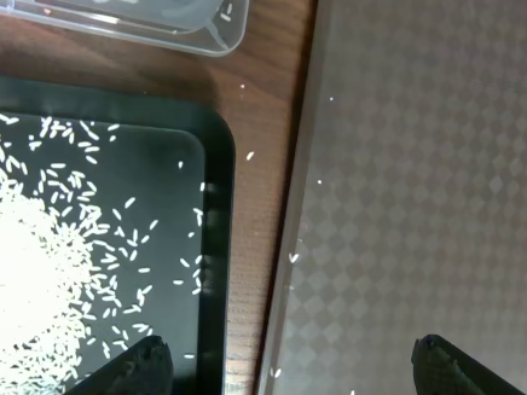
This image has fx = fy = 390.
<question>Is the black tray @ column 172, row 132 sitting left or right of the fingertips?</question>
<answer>left</answer>
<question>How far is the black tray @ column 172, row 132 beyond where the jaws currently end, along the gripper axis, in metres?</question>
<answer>0.155</answer>
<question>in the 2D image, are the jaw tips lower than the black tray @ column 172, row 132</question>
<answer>yes</answer>
